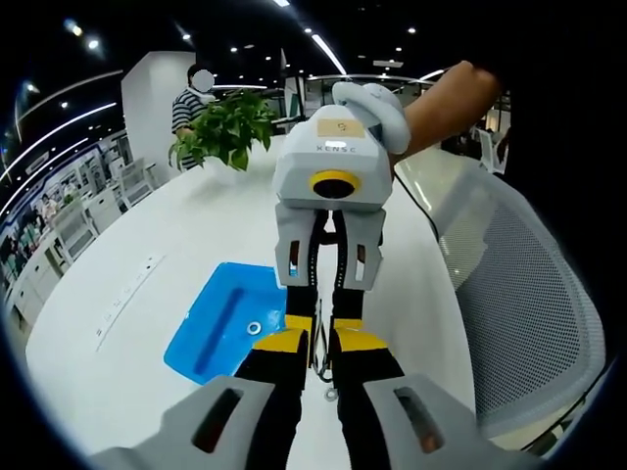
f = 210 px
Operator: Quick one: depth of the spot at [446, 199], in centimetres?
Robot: ~38.3 cm
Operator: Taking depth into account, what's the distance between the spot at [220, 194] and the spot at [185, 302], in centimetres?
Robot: ~45.4 cm
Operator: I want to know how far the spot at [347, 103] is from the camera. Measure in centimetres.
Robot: ~11.0 cm
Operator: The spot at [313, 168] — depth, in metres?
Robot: ~0.100 m
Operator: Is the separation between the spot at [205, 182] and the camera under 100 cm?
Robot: yes
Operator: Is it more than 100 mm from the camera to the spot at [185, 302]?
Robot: yes
